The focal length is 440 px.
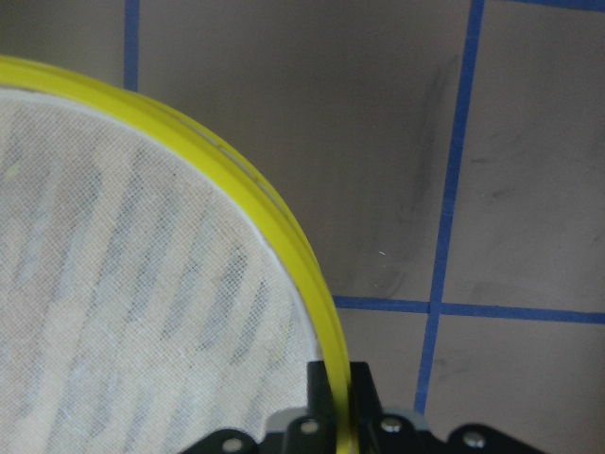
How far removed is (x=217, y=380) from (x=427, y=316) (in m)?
0.230

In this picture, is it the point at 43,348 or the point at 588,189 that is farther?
the point at 588,189

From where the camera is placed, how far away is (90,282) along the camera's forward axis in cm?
16.1

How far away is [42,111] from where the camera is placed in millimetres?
135

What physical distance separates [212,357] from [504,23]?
30.3cm

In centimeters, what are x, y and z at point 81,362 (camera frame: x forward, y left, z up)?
(16.7, 8.7, -5.3)

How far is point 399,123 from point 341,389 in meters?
0.231

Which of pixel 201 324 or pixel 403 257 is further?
pixel 403 257

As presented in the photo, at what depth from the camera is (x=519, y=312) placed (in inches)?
14.06

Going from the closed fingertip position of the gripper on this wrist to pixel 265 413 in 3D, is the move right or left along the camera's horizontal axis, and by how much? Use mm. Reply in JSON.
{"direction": "left", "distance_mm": 27}

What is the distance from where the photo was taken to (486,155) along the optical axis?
33.1 centimetres

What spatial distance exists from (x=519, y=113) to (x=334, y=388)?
275 millimetres

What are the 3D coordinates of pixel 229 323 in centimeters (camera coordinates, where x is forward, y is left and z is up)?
(16.2, 2.9, -3.7)

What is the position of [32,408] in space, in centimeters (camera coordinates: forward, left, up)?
(16.7, 10.6, -7.1)

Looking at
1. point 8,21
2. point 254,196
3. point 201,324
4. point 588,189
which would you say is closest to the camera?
point 254,196

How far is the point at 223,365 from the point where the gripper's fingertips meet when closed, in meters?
0.044

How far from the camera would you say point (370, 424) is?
115 mm

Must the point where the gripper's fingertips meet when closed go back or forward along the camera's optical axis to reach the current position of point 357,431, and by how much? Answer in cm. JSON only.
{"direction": "back", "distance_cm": 2.0}

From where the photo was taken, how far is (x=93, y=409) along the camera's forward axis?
0.559 ft

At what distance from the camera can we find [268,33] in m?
0.309

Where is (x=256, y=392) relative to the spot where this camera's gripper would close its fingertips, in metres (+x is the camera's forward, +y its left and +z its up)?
(0.005, 0.030, -0.004)

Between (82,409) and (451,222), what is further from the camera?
(451,222)

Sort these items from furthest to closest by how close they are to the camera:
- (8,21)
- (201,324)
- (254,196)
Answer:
(8,21) → (201,324) → (254,196)

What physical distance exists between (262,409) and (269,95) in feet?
0.733

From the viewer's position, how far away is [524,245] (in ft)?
1.136

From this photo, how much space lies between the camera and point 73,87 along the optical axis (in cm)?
11.3
